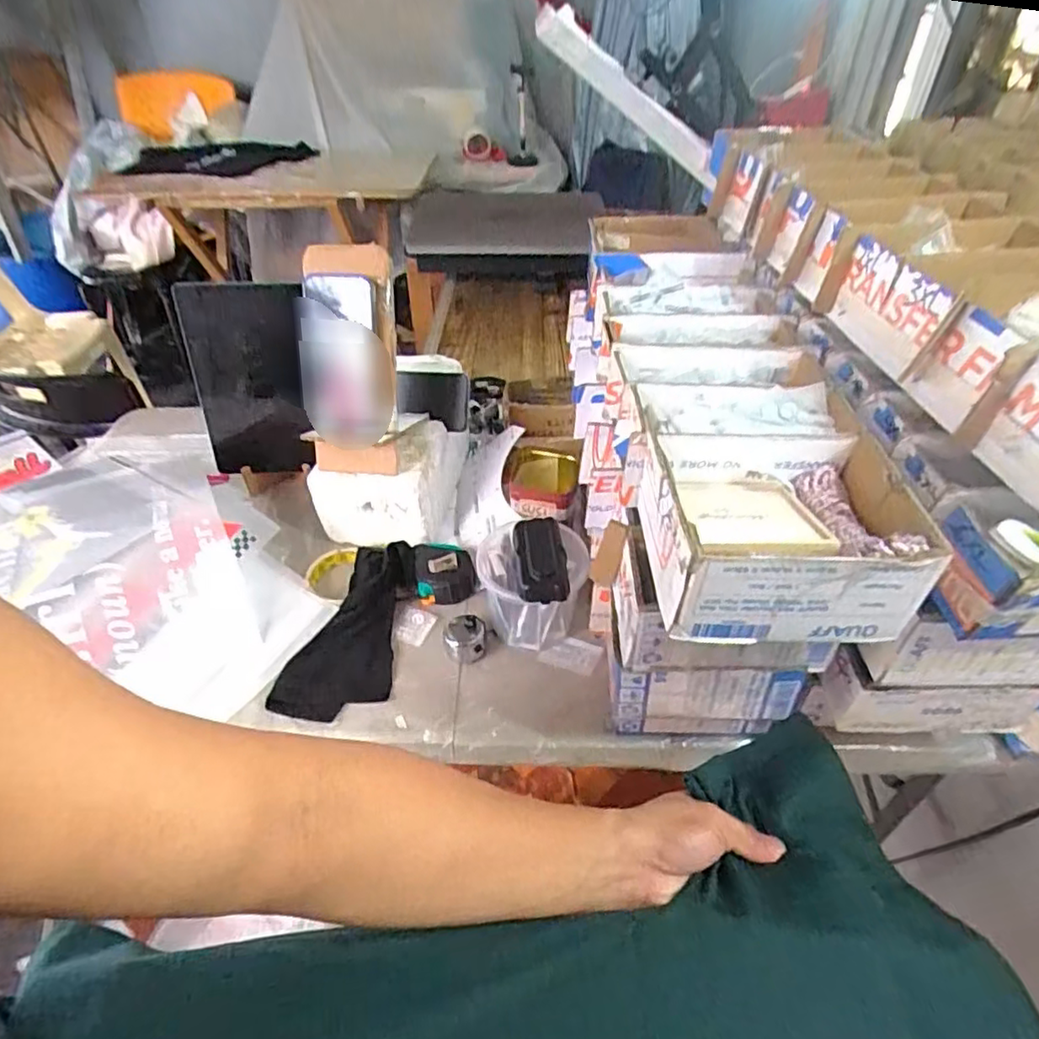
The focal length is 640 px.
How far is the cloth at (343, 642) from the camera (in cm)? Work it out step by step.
Endpoints: (409, 546), (299, 720)
Physical size ≈ 22.9 cm
Size in pixels = sqrt((409 - 299)^2 + (720 - 546)^2) = 206 px
Depth = focal length * physical size / size in pixels = 640 * 22.9 / 206 = 71.1 cm
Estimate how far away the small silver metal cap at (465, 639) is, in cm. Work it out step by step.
Endpoints: (465, 614), (465, 664)
Physical size ≈ 5.4 cm
Size in pixels = 664 - 614 = 50 px
Depth = focal length * physical size / size in pixels = 640 * 5.4 / 50 = 69.1 cm
